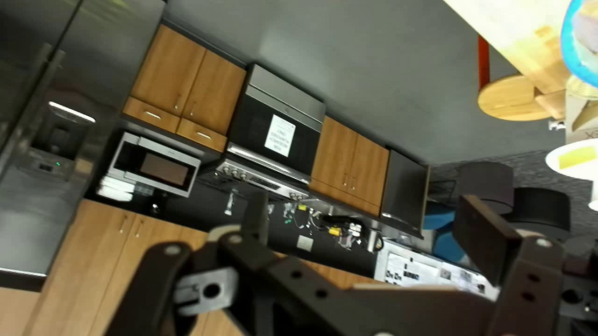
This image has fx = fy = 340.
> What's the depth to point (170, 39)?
251.7 cm
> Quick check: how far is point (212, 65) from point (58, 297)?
194.0 cm
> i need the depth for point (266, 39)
250.7 cm
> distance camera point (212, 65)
269.1 cm
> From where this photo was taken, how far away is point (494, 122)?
289.5 cm
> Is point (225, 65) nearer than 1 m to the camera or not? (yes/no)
no
